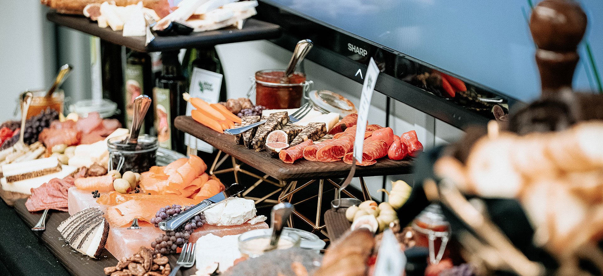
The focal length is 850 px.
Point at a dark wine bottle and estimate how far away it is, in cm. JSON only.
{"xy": [204, 88], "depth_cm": 179.4}
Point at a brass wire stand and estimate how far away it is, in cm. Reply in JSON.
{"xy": [283, 189], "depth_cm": 163.8}
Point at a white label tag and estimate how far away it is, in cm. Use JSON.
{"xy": [365, 108], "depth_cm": 118.8}
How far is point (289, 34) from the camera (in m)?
1.753
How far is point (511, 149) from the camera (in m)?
0.938
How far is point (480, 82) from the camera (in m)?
1.254
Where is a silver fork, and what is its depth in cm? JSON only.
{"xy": [291, 120], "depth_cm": 151.6}
